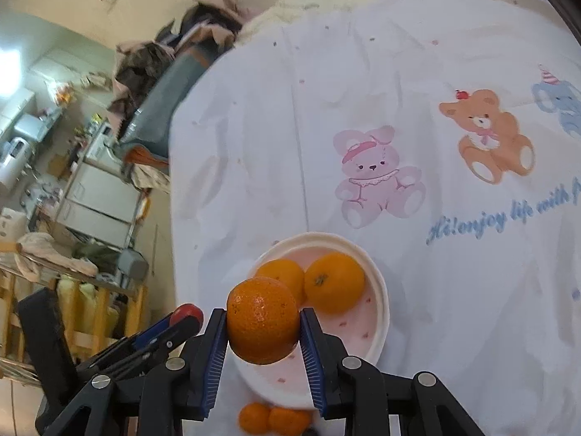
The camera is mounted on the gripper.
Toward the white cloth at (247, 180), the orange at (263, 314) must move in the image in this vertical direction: up.
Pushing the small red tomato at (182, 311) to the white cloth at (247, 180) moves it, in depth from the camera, farther
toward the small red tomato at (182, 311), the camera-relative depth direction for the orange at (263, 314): farther
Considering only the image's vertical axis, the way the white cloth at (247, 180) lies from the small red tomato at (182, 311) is up.
